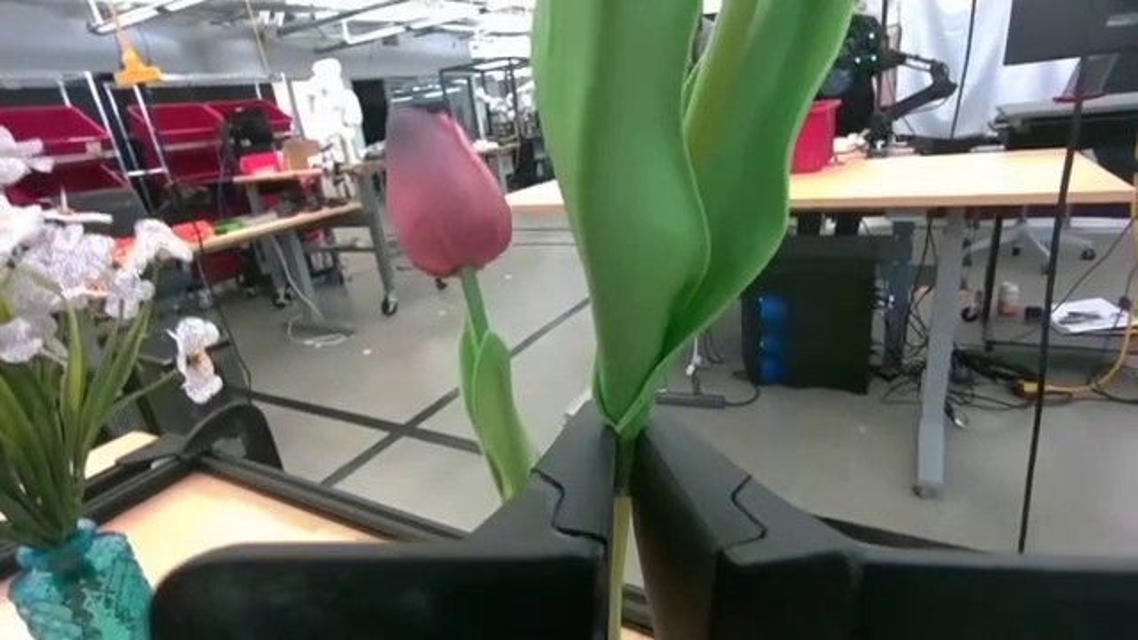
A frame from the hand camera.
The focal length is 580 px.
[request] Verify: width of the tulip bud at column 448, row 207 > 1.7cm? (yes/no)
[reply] yes
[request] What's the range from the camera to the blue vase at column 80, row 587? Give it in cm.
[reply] 32.1cm or so.
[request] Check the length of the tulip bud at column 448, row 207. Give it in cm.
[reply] My estimate is 4.3cm.
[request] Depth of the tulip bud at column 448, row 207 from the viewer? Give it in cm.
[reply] 14.8cm from the camera.
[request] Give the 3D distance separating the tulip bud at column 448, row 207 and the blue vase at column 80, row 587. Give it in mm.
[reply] Roughly 349mm.
